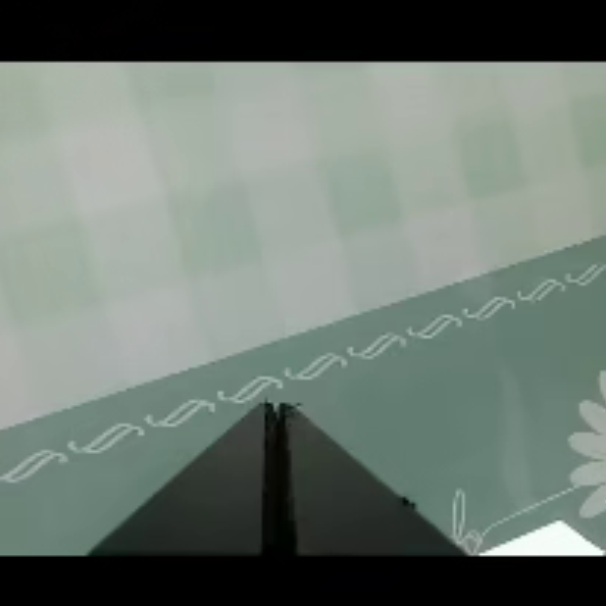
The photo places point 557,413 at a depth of 401 millimetres.
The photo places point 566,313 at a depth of 404 millimetres.
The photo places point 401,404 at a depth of 366 millimetres.
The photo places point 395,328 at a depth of 365 millimetres.
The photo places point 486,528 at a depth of 383 millimetres.
